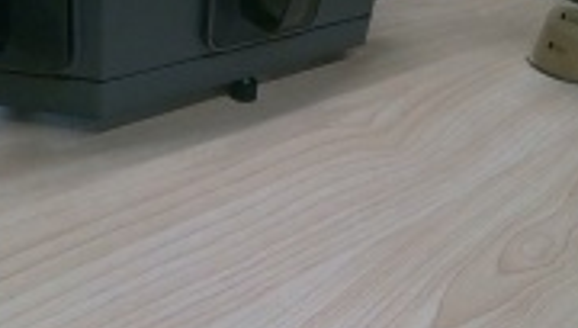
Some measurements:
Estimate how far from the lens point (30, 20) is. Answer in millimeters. 368 millimeters
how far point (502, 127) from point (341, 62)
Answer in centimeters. 13.2 centimeters
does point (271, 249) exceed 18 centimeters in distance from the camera yes
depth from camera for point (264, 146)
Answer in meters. 0.431 meters
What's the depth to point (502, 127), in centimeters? 51.7 centimeters
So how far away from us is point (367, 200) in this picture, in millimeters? 399 millimeters
